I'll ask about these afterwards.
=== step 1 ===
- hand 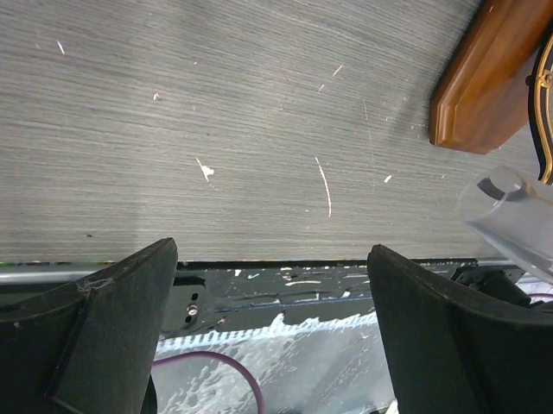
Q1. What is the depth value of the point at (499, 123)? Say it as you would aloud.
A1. Thirty-four centimetres.

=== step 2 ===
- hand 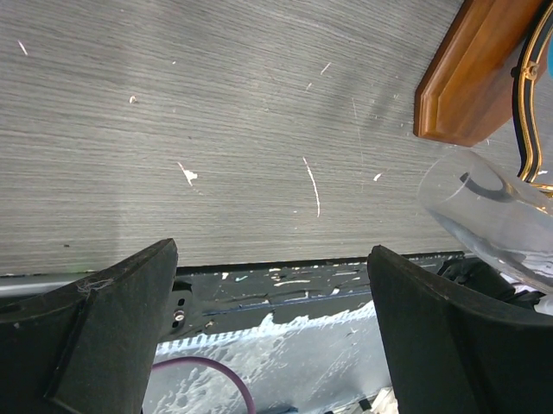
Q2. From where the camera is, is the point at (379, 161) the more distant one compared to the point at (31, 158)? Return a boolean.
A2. True

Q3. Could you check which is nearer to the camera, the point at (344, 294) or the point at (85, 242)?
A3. The point at (85, 242).

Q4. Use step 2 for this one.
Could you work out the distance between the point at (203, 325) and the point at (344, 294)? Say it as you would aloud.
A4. Twenty centimetres.

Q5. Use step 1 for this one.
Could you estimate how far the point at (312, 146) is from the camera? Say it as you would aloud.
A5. Twenty-nine centimetres.

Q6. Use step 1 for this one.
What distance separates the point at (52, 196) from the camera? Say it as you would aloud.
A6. Twenty-four centimetres.

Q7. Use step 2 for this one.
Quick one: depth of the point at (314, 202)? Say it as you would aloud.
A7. Thirty-three centimetres.

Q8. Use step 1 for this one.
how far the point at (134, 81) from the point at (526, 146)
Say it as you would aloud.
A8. Forty-four centimetres.

